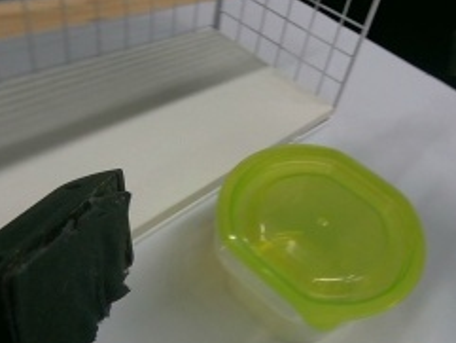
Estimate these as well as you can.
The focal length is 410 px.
Determine whether the lime-green lid is wider than 6 inches.
No.
